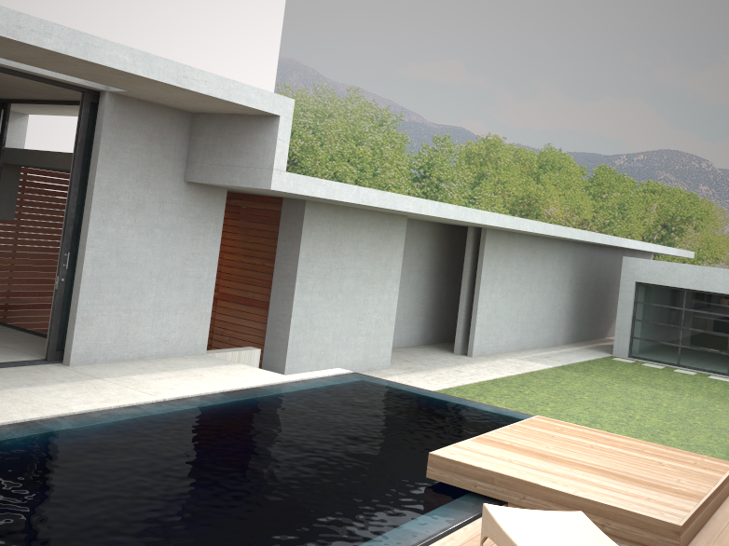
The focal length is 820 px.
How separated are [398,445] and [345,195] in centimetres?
429

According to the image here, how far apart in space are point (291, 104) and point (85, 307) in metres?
3.48

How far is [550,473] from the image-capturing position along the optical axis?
22.6 feet

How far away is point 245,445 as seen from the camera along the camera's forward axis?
7.47 m

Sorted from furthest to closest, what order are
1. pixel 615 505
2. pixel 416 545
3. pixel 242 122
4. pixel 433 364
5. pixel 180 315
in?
pixel 433 364 → pixel 180 315 → pixel 242 122 → pixel 615 505 → pixel 416 545

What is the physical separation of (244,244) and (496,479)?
8287 millimetres

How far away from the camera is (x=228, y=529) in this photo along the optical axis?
5.52m

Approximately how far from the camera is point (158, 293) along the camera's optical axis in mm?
10753

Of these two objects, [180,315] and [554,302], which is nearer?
[180,315]

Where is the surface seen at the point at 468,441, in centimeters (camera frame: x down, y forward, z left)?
(150, 762, -93)

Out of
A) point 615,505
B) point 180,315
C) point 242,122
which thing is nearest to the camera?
point 615,505

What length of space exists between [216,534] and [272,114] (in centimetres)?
576

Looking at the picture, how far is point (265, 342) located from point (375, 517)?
25.0 ft

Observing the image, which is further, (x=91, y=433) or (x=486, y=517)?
(x=91, y=433)

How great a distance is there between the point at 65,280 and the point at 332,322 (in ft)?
17.8

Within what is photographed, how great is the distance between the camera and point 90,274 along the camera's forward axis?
9.79m

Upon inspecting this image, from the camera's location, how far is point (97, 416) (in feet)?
25.6

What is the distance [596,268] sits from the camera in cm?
2639

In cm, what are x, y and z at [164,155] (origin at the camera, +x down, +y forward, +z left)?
(-151, 1047, 258)

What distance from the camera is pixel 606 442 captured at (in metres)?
8.30

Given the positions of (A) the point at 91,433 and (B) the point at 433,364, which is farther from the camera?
(B) the point at 433,364

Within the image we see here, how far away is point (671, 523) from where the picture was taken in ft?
19.8

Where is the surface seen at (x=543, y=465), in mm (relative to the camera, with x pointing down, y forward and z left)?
(1596, 7132, -1499)
